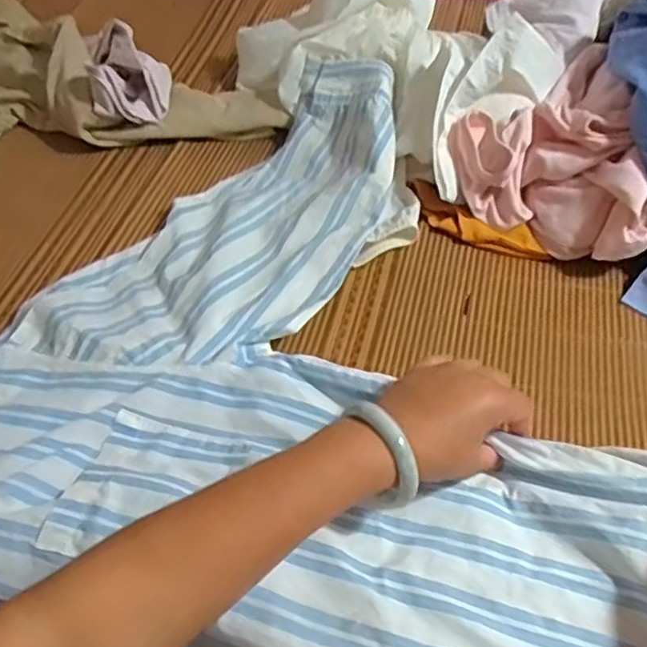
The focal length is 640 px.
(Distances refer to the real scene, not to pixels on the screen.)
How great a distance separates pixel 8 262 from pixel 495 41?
1.788ft

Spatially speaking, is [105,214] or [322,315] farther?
[105,214]

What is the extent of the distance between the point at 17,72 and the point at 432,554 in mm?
794

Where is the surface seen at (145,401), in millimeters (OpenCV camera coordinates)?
(-148, 67, 528)

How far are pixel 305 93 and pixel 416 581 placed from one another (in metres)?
0.59

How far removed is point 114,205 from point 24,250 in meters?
0.11

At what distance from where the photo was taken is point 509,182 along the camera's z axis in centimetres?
67.3

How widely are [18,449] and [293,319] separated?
0.812 feet

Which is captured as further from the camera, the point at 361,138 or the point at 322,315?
the point at 361,138

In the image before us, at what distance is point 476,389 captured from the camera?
1.398ft

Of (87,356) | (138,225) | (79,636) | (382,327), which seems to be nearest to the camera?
(79,636)

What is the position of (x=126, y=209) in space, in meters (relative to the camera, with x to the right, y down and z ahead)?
(-0.216, -0.120, 0.728)

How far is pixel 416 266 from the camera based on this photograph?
0.66 meters

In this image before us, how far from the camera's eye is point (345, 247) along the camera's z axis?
0.64 meters

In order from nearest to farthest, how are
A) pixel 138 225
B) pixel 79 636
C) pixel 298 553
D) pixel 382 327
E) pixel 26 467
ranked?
1. pixel 79 636
2. pixel 298 553
3. pixel 26 467
4. pixel 382 327
5. pixel 138 225

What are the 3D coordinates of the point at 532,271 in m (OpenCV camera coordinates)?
(0.210, -0.049, 0.655)

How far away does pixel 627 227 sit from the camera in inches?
24.33

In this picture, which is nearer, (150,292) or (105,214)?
(150,292)

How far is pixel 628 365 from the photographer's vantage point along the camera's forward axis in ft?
1.88

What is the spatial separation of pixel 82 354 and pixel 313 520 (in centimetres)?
28.7

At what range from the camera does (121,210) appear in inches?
28.61

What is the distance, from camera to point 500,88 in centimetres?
68.9

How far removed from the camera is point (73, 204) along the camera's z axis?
0.74 m
